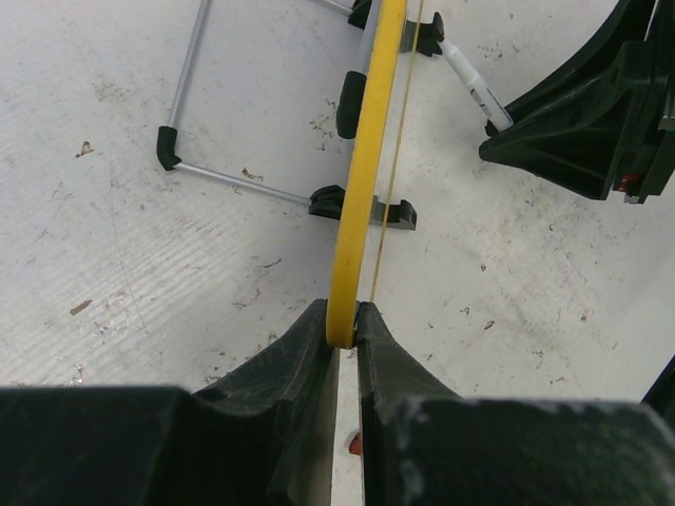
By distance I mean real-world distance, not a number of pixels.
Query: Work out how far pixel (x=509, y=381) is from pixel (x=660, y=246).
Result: Straight-line distance, pixel (x=509, y=381) to pixel (x=660, y=246): 212mm.
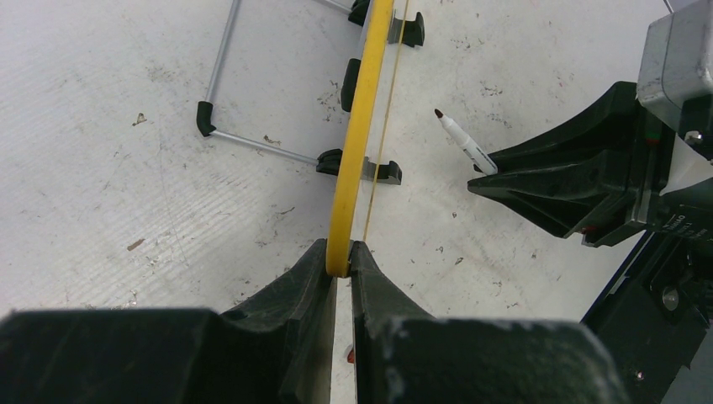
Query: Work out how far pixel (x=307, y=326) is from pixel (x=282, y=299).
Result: Straight-line distance, pixel (x=307, y=326) to pixel (x=282, y=299): 19mm.
